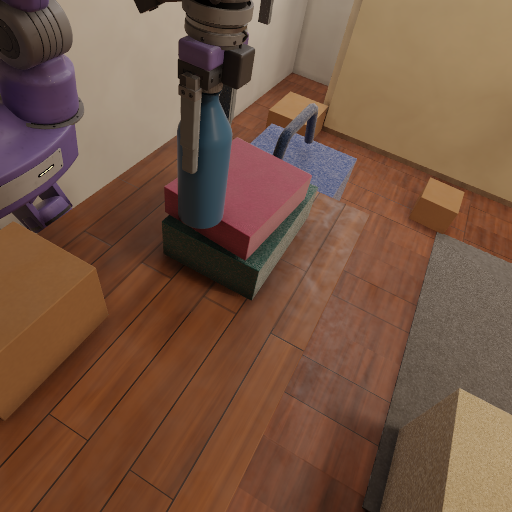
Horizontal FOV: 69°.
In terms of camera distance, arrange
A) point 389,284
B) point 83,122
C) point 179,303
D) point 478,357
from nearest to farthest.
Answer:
point 179,303
point 83,122
point 478,357
point 389,284

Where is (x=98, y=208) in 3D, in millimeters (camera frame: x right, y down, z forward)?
(-332, -100, 790)

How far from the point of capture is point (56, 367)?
0.561 meters

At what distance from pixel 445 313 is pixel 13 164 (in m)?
1.691

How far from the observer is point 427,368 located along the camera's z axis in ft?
4.882

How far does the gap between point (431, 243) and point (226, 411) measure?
5.810 ft

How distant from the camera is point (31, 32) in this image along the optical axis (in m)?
0.665

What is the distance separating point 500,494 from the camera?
0.867 meters

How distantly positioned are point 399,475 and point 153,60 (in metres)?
1.774

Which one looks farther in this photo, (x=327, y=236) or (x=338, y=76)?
(x=338, y=76)

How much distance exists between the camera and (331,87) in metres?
2.382

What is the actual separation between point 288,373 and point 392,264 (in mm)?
1398

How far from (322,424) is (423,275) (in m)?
0.938

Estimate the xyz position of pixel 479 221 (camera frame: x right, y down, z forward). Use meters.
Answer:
(1.309, -0.202, 2.193)

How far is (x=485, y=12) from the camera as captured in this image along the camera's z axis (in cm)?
179.4

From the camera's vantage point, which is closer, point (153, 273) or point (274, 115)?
point (153, 273)

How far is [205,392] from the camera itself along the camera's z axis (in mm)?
574

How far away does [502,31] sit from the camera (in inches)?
71.21

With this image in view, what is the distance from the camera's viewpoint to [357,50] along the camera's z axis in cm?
215.6

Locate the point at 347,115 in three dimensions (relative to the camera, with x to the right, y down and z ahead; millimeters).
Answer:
(592, -909, 2422)

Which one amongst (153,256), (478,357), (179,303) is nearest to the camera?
(179,303)

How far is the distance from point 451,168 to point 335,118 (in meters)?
0.794

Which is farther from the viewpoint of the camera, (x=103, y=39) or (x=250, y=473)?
(x=103, y=39)
